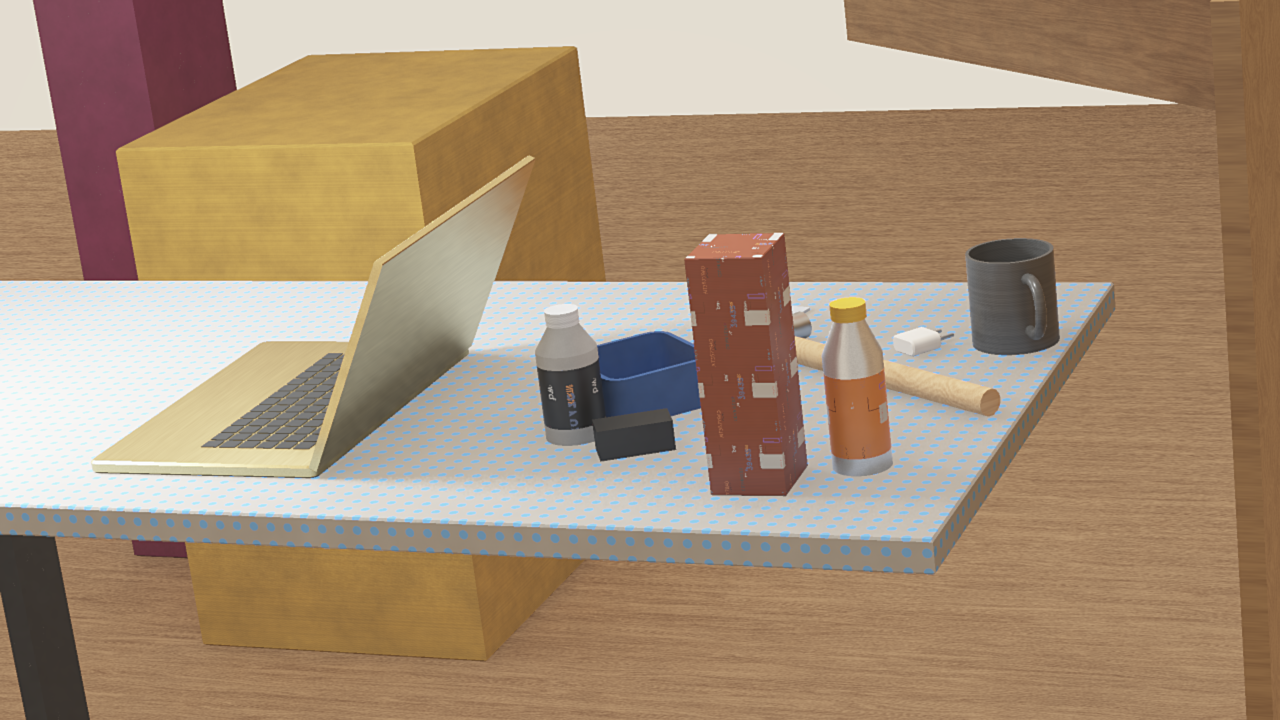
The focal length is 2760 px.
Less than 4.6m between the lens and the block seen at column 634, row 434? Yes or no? Yes.
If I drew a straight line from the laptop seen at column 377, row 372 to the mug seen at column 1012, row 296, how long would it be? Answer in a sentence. I get 0.58m.
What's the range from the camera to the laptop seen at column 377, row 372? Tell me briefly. Estimated at 2.47m.
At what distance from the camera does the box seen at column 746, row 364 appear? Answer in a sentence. It's about 2.24m away.
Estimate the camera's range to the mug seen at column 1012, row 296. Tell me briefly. 2.53m.
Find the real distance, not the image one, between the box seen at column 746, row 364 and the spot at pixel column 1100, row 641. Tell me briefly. About 1.78m, straight-line.
